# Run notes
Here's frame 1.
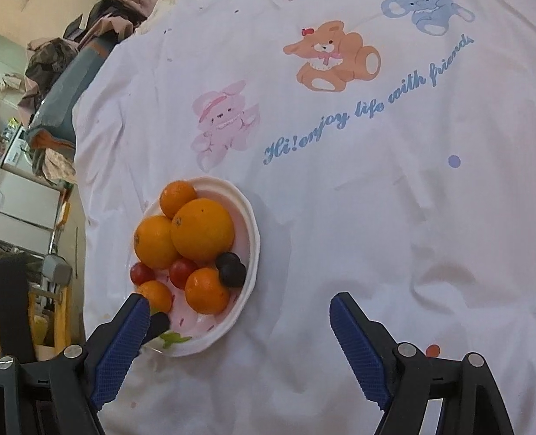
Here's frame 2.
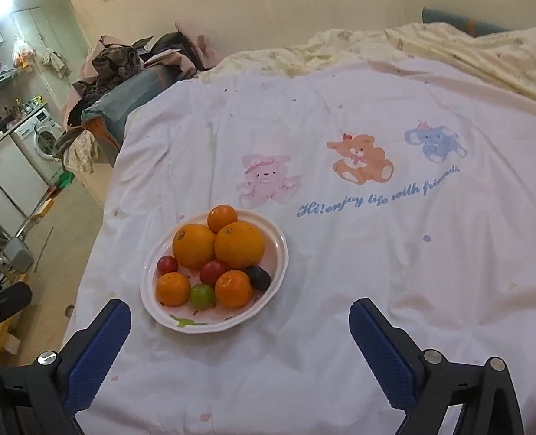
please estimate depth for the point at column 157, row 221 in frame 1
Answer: around 27.3 cm
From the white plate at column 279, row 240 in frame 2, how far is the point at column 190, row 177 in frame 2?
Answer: around 25.4 cm
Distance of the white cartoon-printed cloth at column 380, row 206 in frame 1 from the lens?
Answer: around 19.8 cm
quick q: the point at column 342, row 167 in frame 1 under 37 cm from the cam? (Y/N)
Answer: Y
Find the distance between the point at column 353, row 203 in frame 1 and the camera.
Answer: around 20.9 cm
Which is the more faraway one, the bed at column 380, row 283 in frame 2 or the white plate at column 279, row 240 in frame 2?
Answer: the white plate
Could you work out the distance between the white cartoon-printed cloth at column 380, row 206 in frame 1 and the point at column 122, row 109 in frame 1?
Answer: around 57.7 cm
